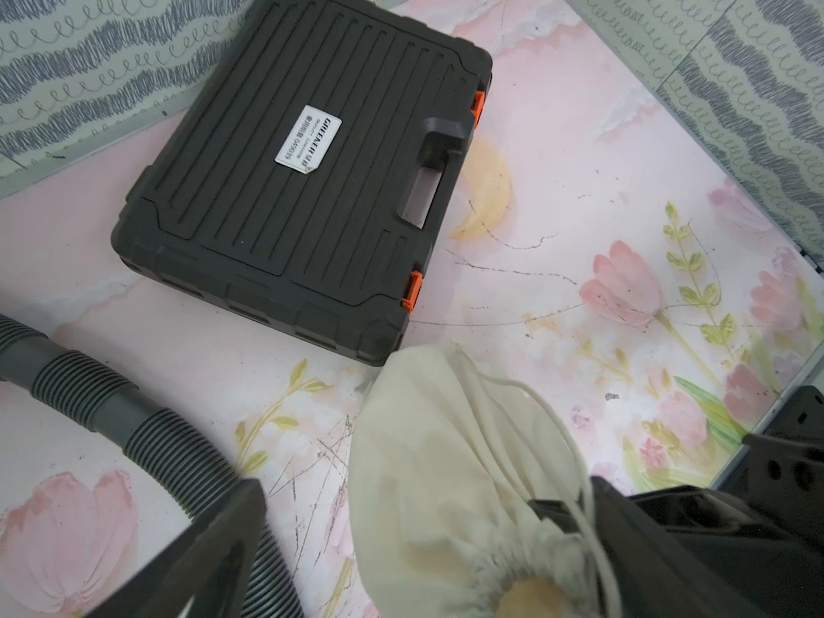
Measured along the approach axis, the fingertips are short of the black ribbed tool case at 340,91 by 360 mm.
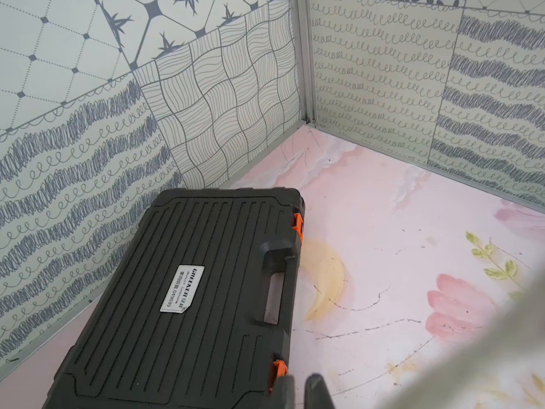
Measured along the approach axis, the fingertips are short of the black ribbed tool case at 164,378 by 171 mm.
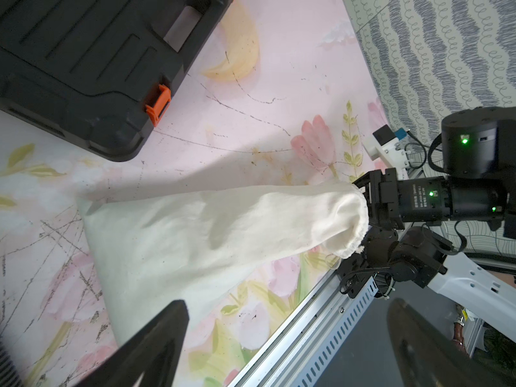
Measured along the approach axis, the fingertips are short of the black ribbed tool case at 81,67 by 162 mm.
